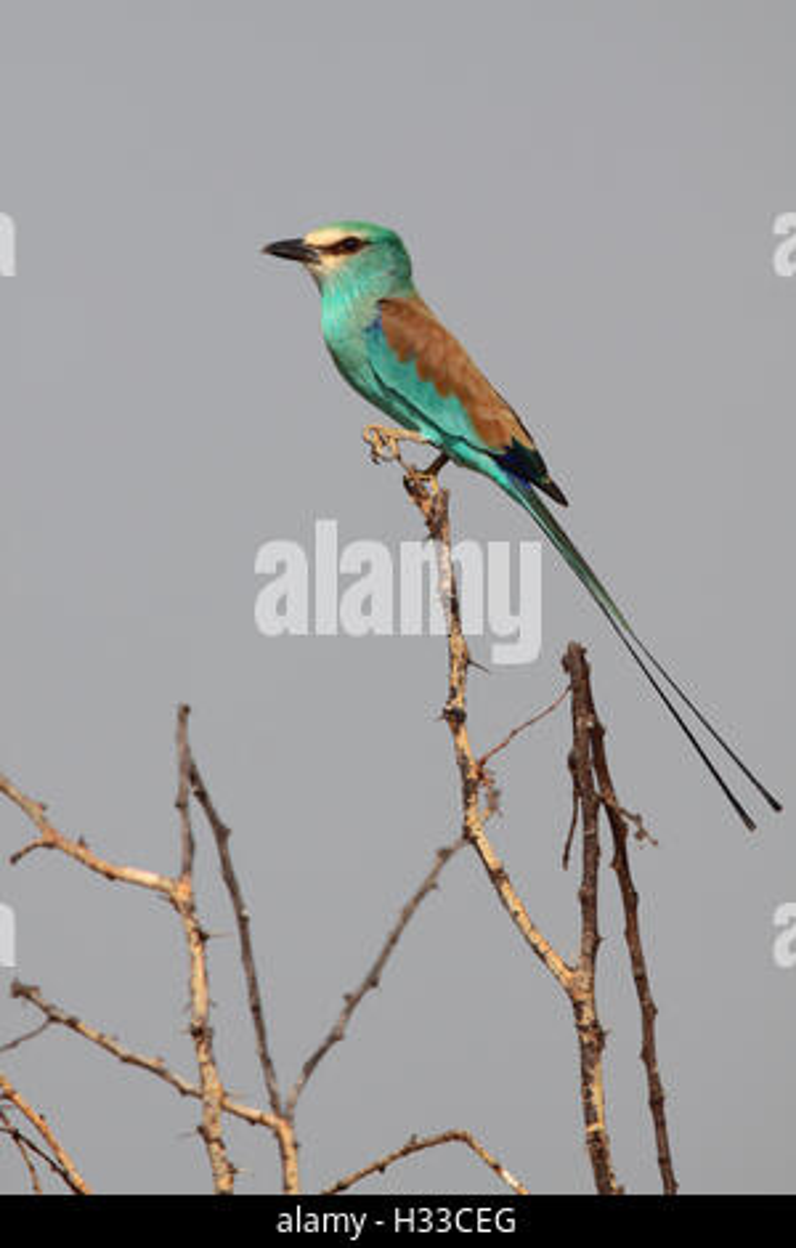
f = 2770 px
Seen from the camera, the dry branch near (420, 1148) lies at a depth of 143.8 centimeters.
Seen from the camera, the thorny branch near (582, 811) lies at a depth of 151.3 centimeters.
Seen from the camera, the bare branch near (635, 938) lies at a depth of 149.6 centimeters.
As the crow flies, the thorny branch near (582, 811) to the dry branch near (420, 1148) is 20.6 centimeters.
